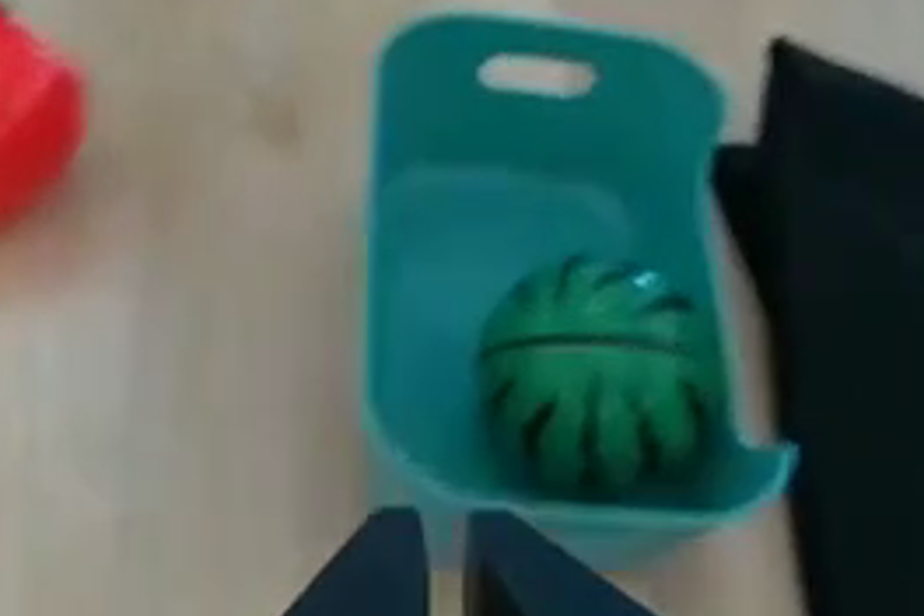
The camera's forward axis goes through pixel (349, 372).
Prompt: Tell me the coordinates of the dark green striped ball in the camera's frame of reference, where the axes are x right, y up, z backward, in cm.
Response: (6.1, 0.7, -27.6)

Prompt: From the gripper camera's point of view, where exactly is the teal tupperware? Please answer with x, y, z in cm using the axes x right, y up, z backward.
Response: (5.7, 6.5, -37.1)

